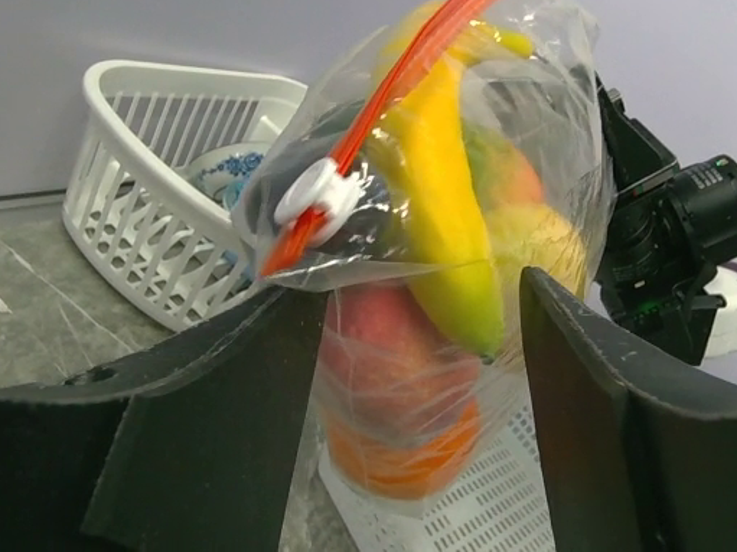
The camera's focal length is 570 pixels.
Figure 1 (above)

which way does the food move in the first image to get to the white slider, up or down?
up

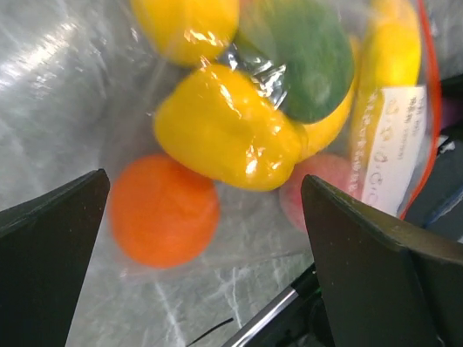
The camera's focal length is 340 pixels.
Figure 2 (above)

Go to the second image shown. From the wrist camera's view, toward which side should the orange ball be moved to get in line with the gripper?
right

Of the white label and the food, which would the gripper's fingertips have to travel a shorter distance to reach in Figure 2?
the food

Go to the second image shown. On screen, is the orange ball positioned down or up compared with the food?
down

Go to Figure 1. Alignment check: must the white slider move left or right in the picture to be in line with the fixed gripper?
right

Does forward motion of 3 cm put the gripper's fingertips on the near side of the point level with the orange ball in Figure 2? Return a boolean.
false

